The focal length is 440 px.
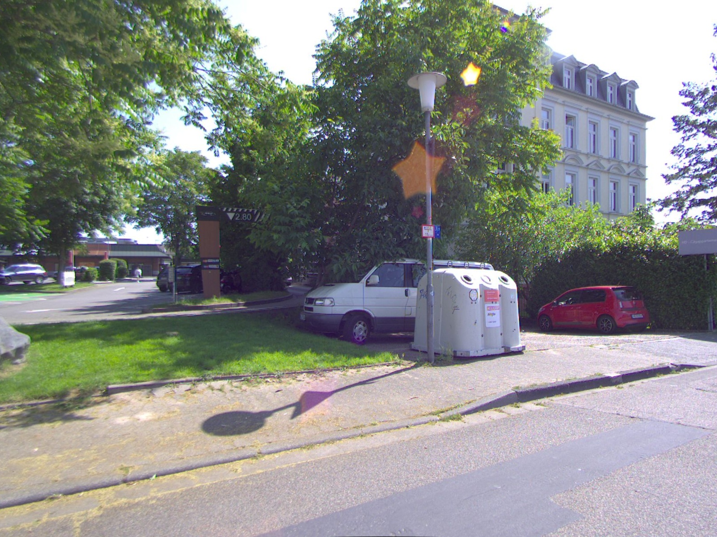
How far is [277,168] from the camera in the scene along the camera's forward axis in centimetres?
1206

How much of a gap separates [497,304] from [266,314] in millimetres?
5703

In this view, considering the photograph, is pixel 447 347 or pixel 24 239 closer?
pixel 447 347

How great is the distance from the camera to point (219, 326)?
27.4 ft

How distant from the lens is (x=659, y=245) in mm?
13657

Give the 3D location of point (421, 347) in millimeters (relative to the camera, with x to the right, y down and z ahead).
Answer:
(1195, 1430, 8199)

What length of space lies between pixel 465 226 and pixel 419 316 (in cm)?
1115

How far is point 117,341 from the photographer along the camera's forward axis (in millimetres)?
6664

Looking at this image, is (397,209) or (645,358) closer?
(645,358)

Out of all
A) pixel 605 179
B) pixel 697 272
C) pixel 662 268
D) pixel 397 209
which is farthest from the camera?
pixel 605 179

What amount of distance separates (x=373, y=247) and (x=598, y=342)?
5.29 metres

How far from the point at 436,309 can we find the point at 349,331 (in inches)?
79.8

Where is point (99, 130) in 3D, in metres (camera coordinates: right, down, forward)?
(-2.93, -1.50, 5.23)

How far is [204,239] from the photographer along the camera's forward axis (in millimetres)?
15395

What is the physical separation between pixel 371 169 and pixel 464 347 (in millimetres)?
4615

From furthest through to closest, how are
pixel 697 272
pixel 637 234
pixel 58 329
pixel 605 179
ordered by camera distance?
1. pixel 605 179
2. pixel 637 234
3. pixel 697 272
4. pixel 58 329

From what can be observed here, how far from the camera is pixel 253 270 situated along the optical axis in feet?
75.5

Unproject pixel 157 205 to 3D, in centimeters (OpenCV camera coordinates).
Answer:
(-2303, -699, 5238)

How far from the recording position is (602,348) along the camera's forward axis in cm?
830

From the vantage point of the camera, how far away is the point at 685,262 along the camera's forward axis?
12.9 m

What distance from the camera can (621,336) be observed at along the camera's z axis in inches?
401

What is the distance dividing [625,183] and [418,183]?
2808cm

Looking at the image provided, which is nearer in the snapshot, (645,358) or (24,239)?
(645,358)
